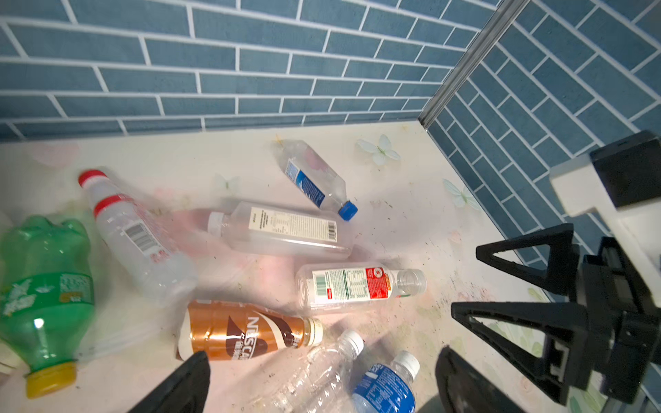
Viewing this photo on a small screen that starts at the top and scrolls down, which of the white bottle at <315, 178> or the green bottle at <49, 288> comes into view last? the green bottle
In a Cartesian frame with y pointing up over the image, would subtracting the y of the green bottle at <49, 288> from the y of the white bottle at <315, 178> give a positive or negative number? positive
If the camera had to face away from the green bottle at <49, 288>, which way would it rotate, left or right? right
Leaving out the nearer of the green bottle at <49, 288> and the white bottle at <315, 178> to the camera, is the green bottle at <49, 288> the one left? no
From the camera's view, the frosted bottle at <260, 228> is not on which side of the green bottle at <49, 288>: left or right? left
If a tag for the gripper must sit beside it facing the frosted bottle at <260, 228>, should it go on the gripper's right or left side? left
